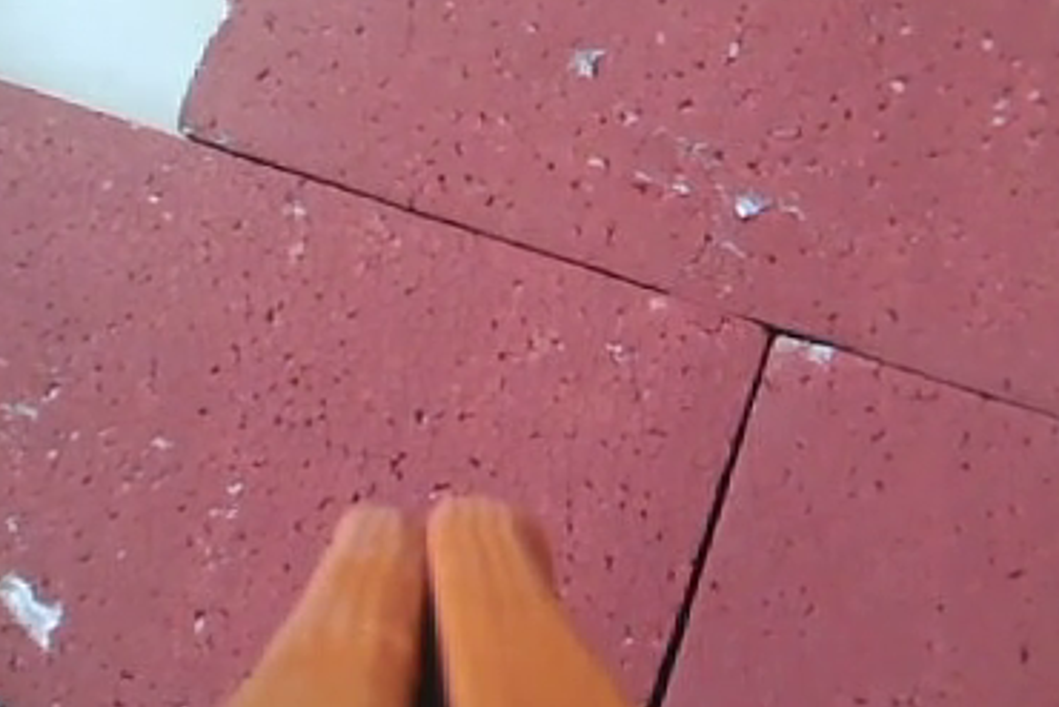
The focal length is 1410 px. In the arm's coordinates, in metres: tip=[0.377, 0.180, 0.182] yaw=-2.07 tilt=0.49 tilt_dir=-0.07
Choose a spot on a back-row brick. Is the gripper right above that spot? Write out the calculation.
Back-row brick: at (161, 353)
Spot straight below the gripper: (592, 472)
Gap right in the picture ≈ -0.087 m
Gap up in the picture ≈ 0.021 m
Picture right, in the arm's axes = (cos(yaw), sin(yaw)) = (cos(-2.07), sin(-2.07)) = (-0.479, -0.878)
Picture up, in the arm's axes = (-sin(yaw), cos(yaw)) = (0.878, -0.479)
Move = gap right × picture right + gap up × picture up = -0.087 × (-0.479, -0.878) + 0.021 × (0.878, -0.479) = (0.060, 0.066) m
New position = tip + move = (0.377, 0.180) + (0.060, 0.066) = (0.437, 0.246) m
Distance to move = √(0.060² + 0.066²) = 0.089 m
Lined up (within 0.02 m)? 0.089 ≥ 0.02, so no
